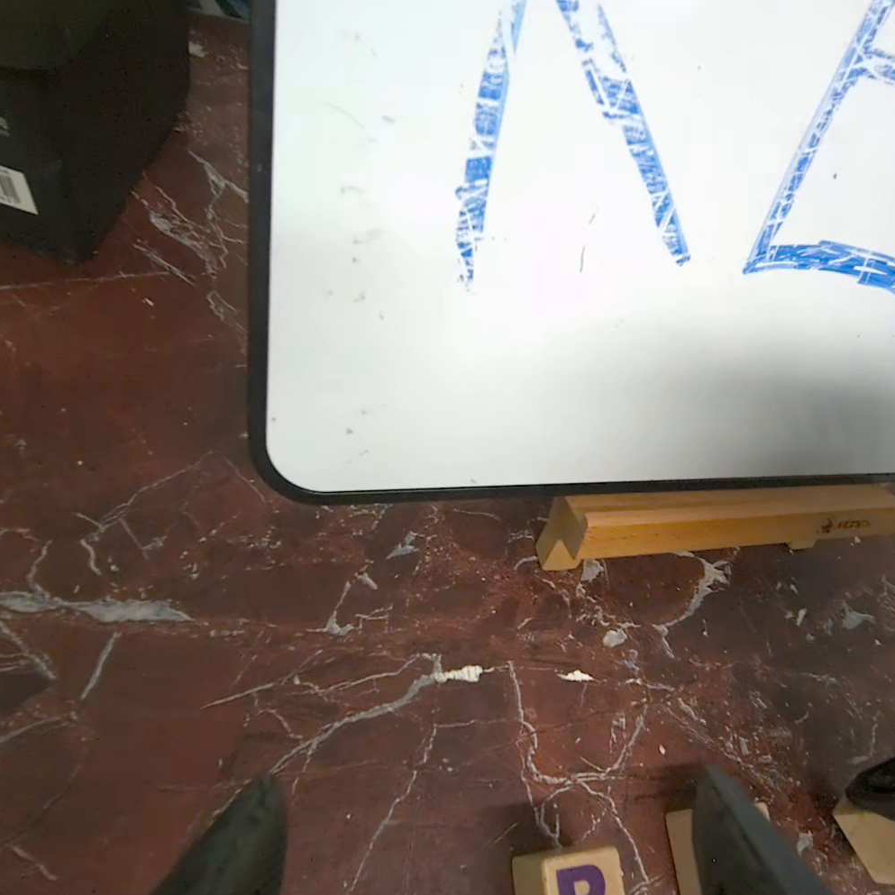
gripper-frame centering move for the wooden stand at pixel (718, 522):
Right by 98 mm, down by 53 mm
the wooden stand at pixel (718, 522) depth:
257 mm
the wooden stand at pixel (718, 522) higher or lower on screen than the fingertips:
Higher
